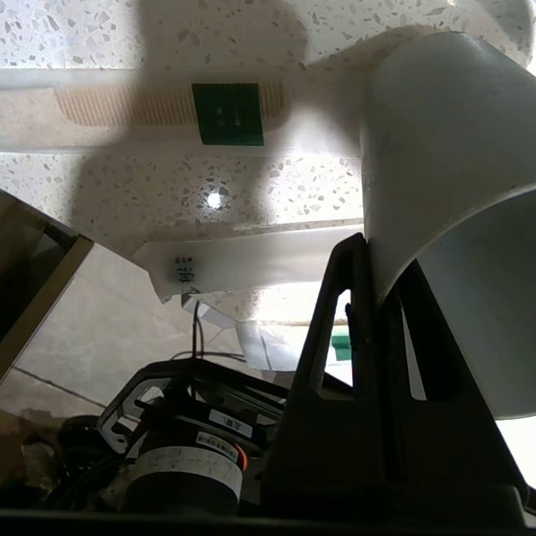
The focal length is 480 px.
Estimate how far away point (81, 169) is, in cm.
23.8
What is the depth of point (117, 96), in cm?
21.1
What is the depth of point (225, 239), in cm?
25.2
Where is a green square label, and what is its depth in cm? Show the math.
Location: (225, 101)
Endpoints: (196, 114), (260, 114)
Size in the image = 260 − 196 = 64 px
Physical size ≈ 2.8 cm
Depth = focal length × physical size ÷ size in the image = 480 × 2.8 ÷ 64 = 21.0 cm
